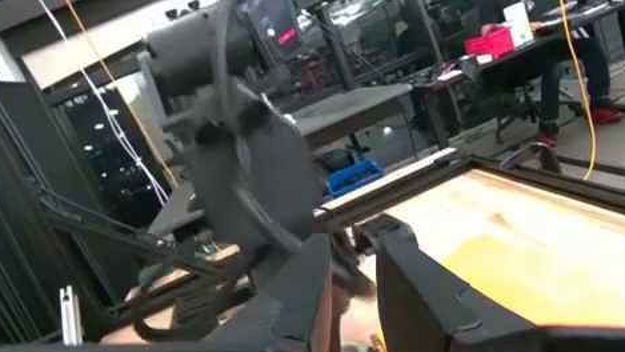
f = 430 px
<question>please estimate depth for the point at (403, 292)
1) 0.08 m 2) 0.13 m</question>
<answer>1) 0.08 m</answer>
<question>please estimate depth for the point at (404, 6)
1) 8.11 m 2) 17.56 m 3) 3.74 m 4) 38.02 m</question>
<answer>3) 3.74 m</answer>
<question>please estimate depth for the point at (573, 90)
1) 7.13 m 2) 3.28 m</question>
<answer>2) 3.28 m</answer>
<question>please estimate depth for the point at (25, 222)
1) 1.17 m 2) 0.24 m 3) 0.68 m 4) 0.40 m</question>
<answer>3) 0.68 m</answer>
<question>please estimate depth for the point at (56, 38)
1) 3.38 m 2) 1.86 m 3) 0.56 m 4) 1.02 m</question>
<answer>1) 3.38 m</answer>
<question>please estimate depth for the point at (581, 248)
1) 0.98 m 2) 0.45 m 3) 2.14 m 4) 0.21 m</question>
<answer>2) 0.45 m</answer>
<question>Say the depth of the point at (585, 152).
1) 5.35 m 2) 10.55 m 3) 2.71 m</question>
<answer>3) 2.71 m</answer>
